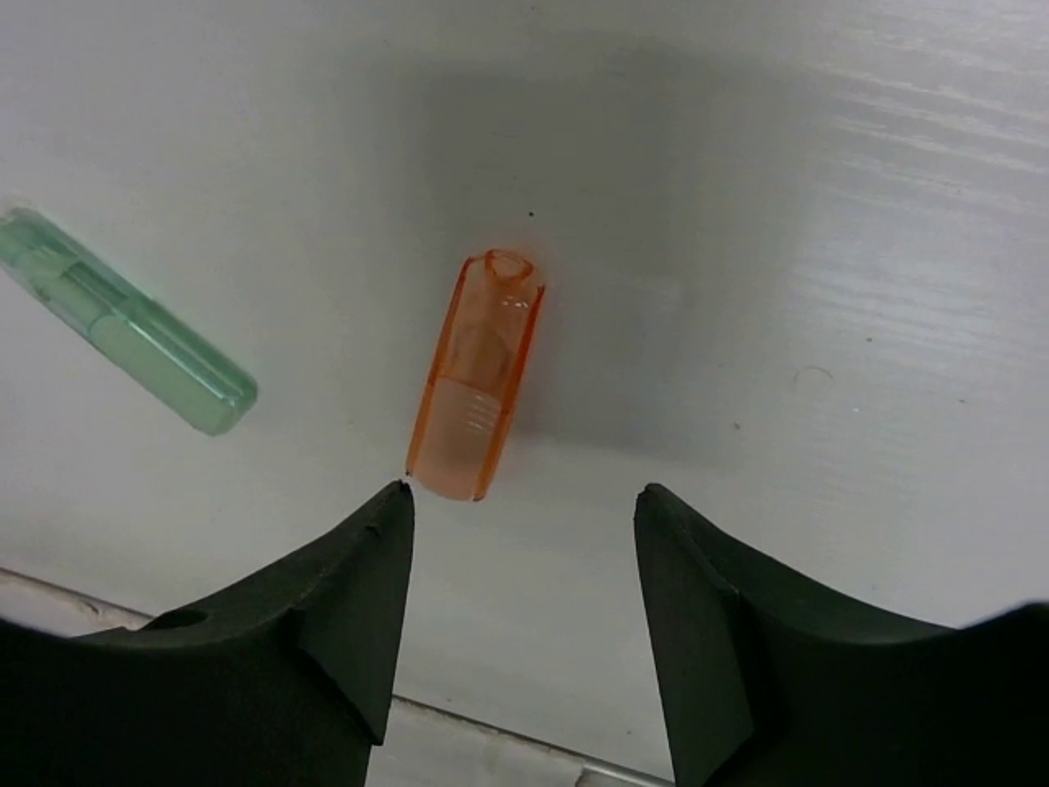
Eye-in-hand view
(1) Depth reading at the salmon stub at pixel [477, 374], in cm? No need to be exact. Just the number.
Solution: 17
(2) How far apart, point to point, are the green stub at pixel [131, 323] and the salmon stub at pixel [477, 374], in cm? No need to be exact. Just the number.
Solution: 11
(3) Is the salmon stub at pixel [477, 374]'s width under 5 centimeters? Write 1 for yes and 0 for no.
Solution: 1
